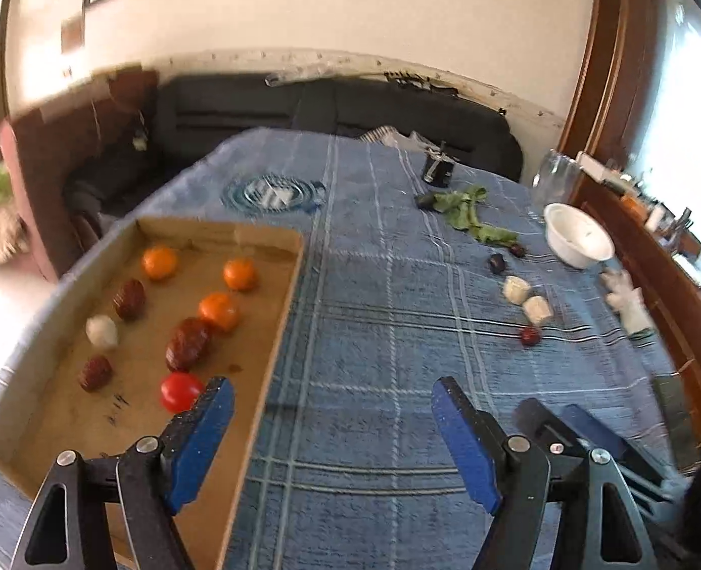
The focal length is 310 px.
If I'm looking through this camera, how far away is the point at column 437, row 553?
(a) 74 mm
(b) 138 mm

(b)

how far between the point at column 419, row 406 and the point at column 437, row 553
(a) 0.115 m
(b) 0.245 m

(a)

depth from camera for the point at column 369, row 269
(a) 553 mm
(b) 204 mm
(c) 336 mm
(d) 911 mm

(c)

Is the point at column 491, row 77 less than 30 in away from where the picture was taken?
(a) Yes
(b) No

(b)

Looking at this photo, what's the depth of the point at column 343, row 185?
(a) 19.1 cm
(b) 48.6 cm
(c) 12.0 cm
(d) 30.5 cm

(b)

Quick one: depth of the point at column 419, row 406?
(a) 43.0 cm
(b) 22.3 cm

(b)

